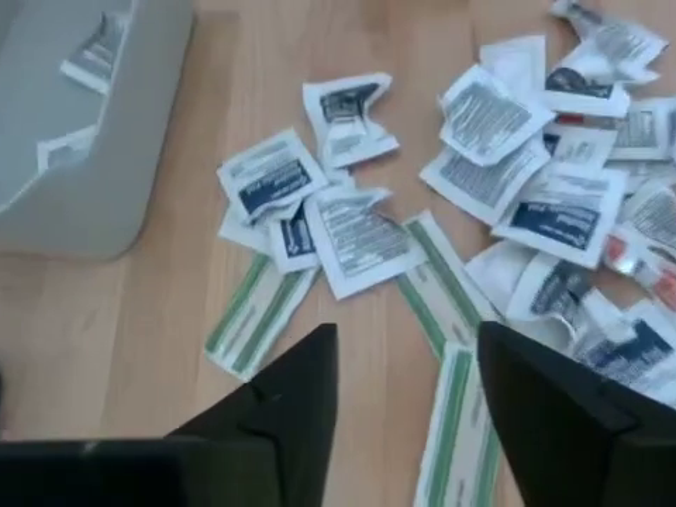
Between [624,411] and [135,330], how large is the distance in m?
0.223

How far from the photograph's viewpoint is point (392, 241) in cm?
22.2

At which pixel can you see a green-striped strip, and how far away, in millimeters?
(455, 409), 197 millimeters

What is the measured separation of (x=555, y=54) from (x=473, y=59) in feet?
0.144

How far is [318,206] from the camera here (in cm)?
23.0

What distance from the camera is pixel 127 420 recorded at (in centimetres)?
22.0

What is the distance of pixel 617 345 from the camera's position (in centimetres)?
18.8

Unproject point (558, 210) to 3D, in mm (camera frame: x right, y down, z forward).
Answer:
(102, -20, 205)

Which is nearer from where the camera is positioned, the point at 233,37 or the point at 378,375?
the point at 378,375

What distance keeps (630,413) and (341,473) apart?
0.529 feet

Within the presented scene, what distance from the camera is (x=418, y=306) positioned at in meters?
0.212

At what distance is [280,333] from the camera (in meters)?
0.221

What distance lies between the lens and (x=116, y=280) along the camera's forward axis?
0.243m

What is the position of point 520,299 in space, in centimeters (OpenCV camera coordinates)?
(8.2, 2.1, 20.1)

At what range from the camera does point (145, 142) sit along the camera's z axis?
238 mm

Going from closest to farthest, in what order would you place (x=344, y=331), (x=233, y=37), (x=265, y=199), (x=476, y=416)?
(x=476, y=416) → (x=344, y=331) → (x=265, y=199) → (x=233, y=37)

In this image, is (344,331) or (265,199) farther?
(265,199)

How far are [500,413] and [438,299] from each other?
121mm
